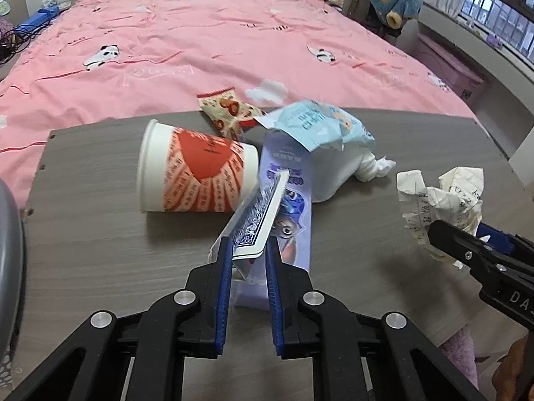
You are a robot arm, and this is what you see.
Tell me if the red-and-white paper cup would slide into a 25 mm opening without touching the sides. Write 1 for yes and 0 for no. 0
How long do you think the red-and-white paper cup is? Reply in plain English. I make the red-and-white paper cup about 82 mm.
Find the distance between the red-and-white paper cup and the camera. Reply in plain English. Around 172 mm.
